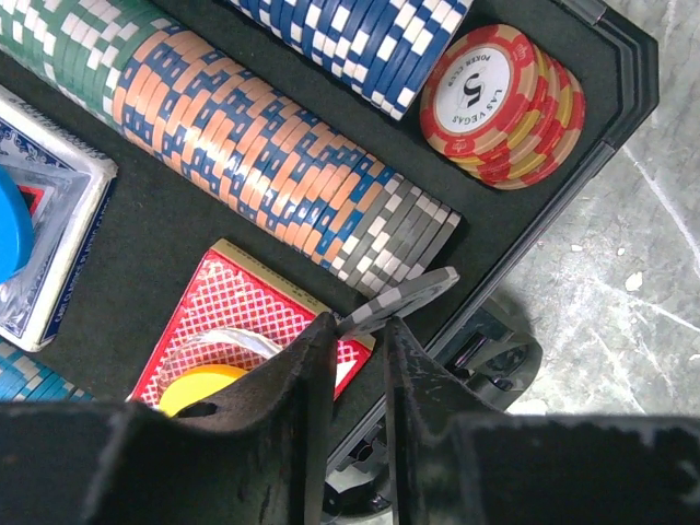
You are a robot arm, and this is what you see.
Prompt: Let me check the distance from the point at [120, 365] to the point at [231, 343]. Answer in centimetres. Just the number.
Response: 6.3

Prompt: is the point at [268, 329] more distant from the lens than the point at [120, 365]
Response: no

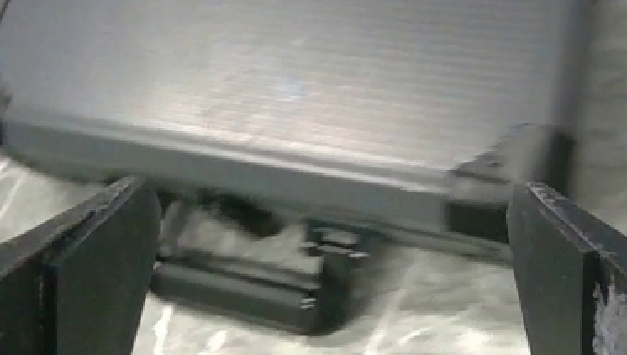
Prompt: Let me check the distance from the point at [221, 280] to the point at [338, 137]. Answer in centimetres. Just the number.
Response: 12.5

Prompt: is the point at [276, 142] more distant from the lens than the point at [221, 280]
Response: no

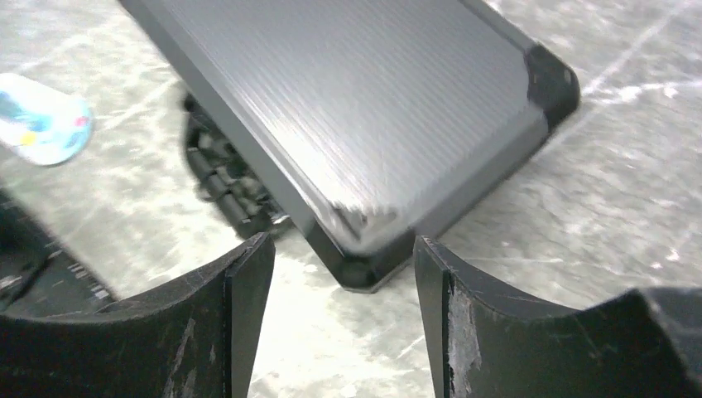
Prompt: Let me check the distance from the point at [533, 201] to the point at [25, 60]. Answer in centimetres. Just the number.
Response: 59.3

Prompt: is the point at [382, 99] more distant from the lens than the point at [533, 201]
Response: no

